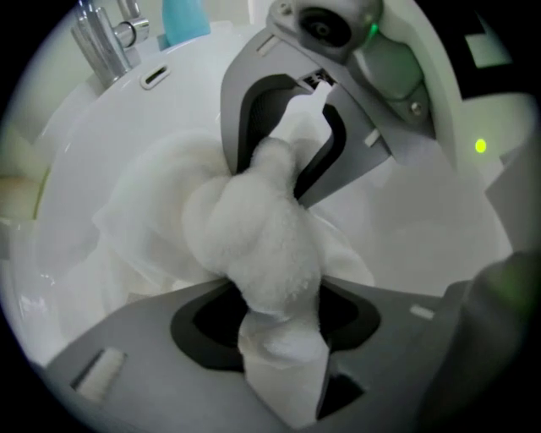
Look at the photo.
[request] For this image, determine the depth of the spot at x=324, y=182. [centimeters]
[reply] 8.1 centimeters
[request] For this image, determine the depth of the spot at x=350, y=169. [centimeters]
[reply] 6.5 centimeters
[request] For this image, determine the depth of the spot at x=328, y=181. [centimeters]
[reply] 7.9 centimeters
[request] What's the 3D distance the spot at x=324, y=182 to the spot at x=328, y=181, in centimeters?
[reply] 0.3 centimeters
